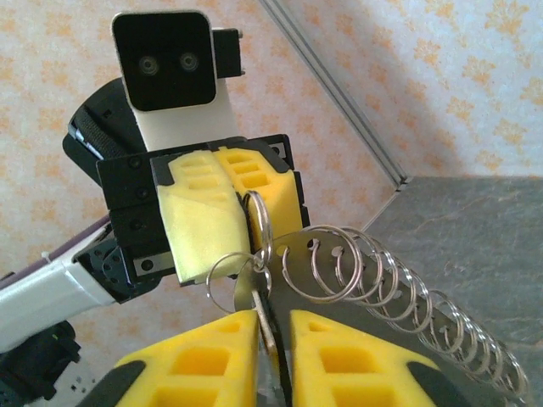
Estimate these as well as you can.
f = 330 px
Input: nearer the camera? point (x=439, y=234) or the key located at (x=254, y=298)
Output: The key located at (x=254, y=298).
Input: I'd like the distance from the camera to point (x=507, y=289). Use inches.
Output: Approx. 18.2 inches.
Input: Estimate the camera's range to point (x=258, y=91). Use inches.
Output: Approx. 31.5 inches.
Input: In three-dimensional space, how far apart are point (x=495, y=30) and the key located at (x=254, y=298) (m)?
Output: Approx. 0.553 meters.
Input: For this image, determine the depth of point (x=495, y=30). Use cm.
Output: Approx. 46.4 centimeters.
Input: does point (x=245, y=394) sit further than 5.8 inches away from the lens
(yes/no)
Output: No.
